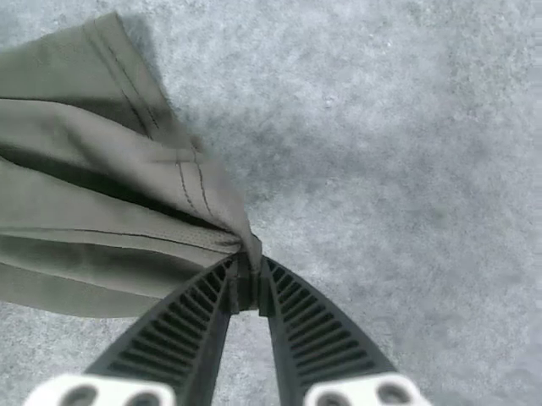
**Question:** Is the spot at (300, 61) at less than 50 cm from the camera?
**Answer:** Yes.

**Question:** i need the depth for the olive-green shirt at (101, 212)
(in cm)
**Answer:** About 17.7 cm from the camera.

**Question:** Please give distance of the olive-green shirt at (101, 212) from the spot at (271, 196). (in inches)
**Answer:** Approximately 3.7 in.

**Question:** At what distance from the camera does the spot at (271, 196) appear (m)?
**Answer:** About 0.230 m.

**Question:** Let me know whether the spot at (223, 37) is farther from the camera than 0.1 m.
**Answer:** Yes.

